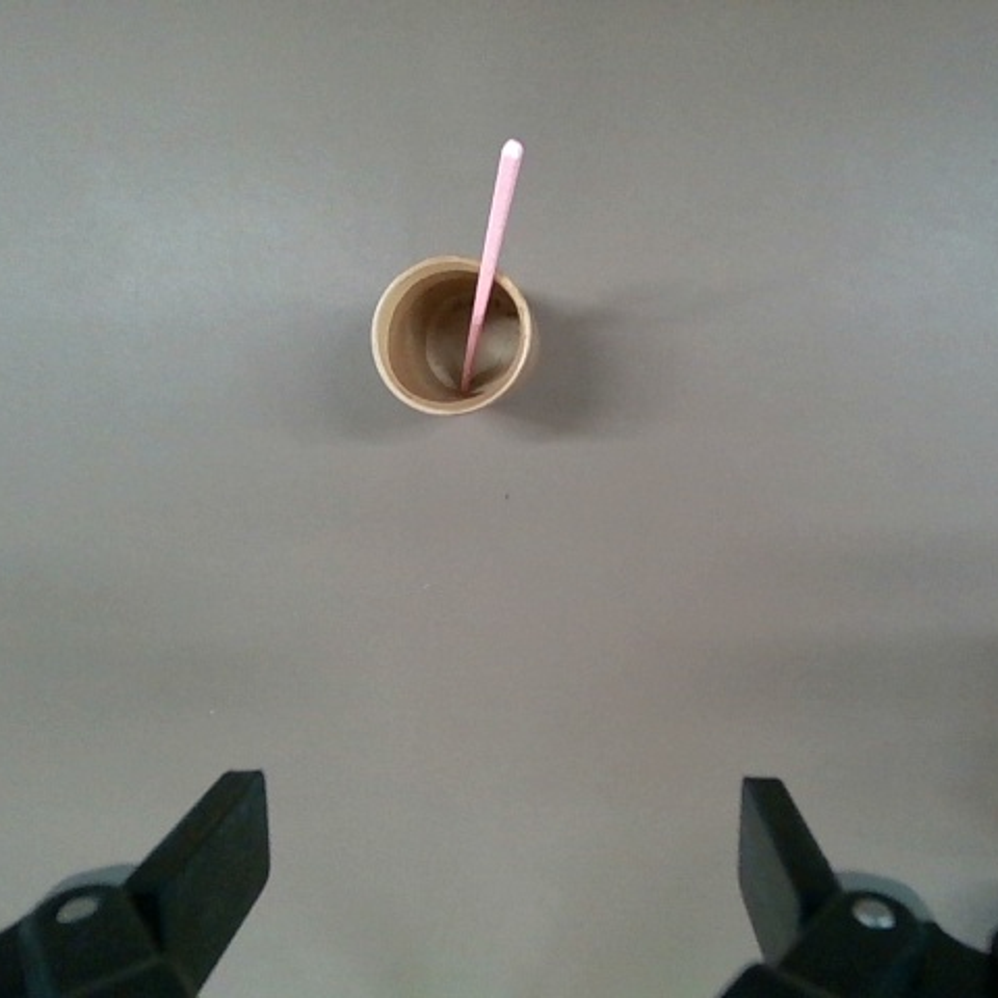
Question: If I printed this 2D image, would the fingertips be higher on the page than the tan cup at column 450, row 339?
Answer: No.

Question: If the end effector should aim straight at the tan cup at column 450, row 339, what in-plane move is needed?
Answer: 5.9 centimeters to the left, 12.2 centimeters up.

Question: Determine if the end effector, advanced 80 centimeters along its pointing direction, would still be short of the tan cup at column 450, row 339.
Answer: No.

